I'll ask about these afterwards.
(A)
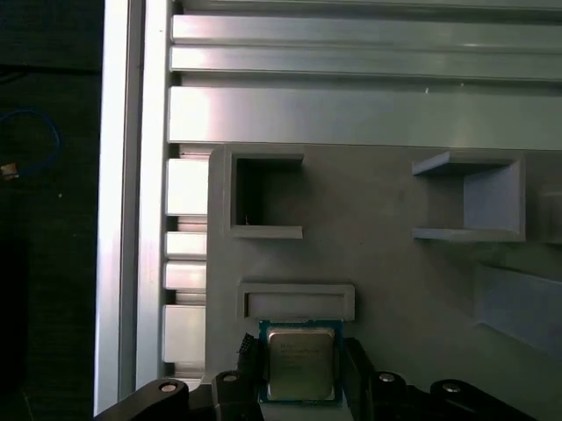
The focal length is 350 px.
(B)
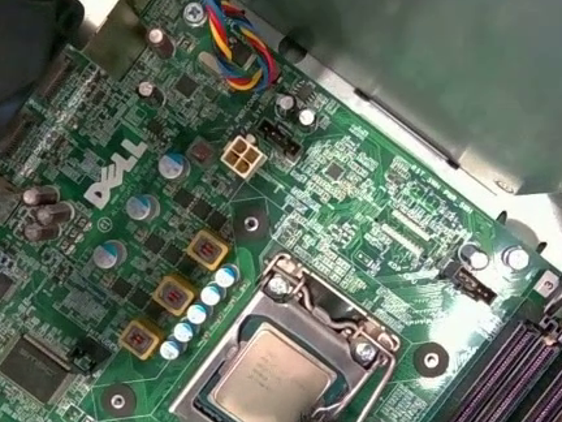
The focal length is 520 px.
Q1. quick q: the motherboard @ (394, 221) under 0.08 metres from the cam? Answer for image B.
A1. Nope

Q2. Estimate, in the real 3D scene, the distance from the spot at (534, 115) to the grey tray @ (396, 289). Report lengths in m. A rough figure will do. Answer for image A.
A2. ~0.12 metres

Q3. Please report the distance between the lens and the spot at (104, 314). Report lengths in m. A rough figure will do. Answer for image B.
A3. 0.17 metres.

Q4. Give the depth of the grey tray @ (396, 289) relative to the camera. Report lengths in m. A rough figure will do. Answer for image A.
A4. I'd say 0.18 metres.

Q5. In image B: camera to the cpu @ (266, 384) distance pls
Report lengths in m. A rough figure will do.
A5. Its depth is about 0.17 metres.

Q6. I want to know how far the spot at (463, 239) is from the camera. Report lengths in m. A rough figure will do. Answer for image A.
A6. Estimated at 0.14 metres.

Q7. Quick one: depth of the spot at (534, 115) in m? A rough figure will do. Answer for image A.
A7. Around 0.19 metres.

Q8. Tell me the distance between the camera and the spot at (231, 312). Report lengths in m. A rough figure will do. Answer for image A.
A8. Estimated at 0.18 metres.

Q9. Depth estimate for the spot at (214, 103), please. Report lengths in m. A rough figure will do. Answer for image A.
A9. Estimated at 0.19 metres.

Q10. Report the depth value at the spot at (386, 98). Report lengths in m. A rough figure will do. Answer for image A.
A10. It's roughly 0.19 metres from the lens.

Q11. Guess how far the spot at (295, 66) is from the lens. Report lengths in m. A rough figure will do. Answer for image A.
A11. It's 0.19 metres away.

